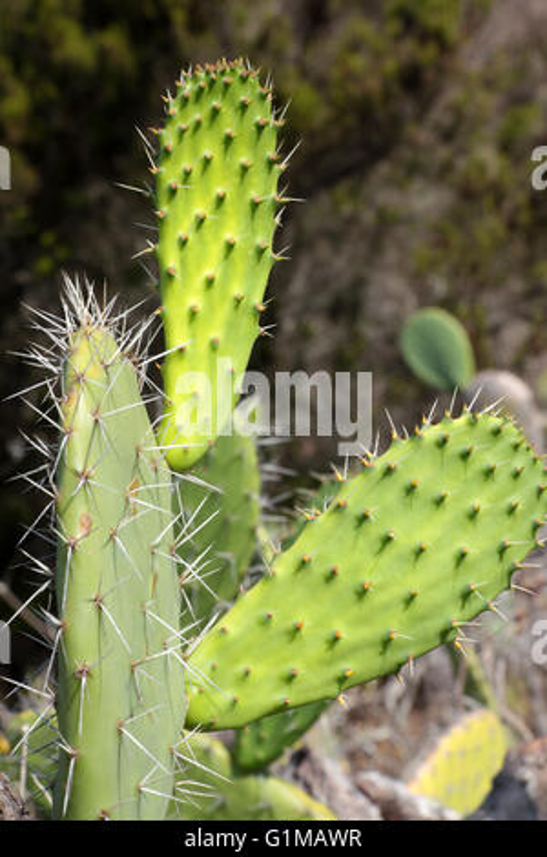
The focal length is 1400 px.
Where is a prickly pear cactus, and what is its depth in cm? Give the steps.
Position in the image: (113, 591)
Edge pixels: (95, 307), (124, 817)
Span in the image = √((124 − 95)² + (817 − 307)²) = 511 px
Actual span ≈ 32.0 cm
Distance from the camera = focal length × actual span ÷ span in the image = 1400 × 32.0 ÷ 511 = 87.7 cm
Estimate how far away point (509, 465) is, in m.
0.950
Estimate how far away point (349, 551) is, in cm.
93.8
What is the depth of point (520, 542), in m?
0.951
